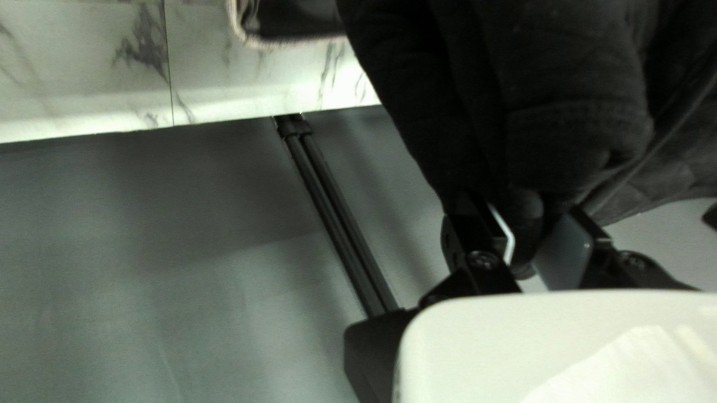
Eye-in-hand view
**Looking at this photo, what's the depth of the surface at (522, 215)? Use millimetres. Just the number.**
135

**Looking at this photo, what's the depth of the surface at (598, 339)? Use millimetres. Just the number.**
68

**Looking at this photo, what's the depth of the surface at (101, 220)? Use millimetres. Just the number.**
467

